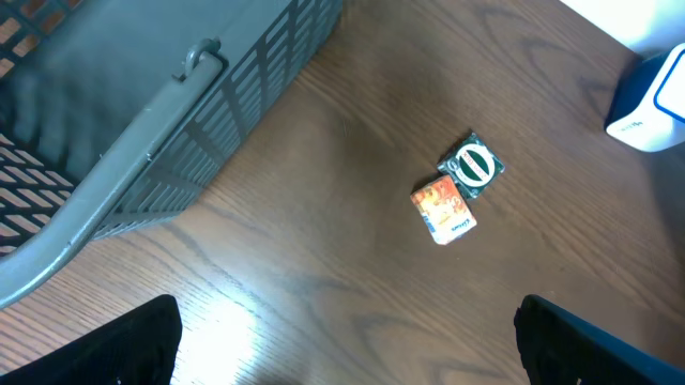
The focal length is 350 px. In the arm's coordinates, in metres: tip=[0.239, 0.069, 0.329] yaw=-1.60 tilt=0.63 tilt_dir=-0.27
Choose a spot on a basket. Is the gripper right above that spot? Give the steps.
Basket: at (126, 143)
Where the gripper would land: (295, 260)
Error right in the picture: about -0.090 m
Error up in the picture: about 0.065 m
Picture right, in the arm's axes = (cos(yaw), sin(yaw)) = (cos(-1.60), sin(-1.60)) = (-0.029, -1.000)
Picture up, in the arm's axes = (-sin(yaw), cos(yaw)) = (1.000, -0.029)
Move = error right * picture right + error up * picture up = -0.090 * (-0.029, -1.000) + 0.065 * (1.000, -0.029) = (0.068, 0.088) m
Target = tip + move = (0.239, 0.069) + (0.068, 0.088) = (0.307, 0.157) m
Distance to move = sqrt(0.068^2 + 0.088^2) = 0.111 m
Lined up (within 0.02 m)? 0.111 >= 0.02, so no
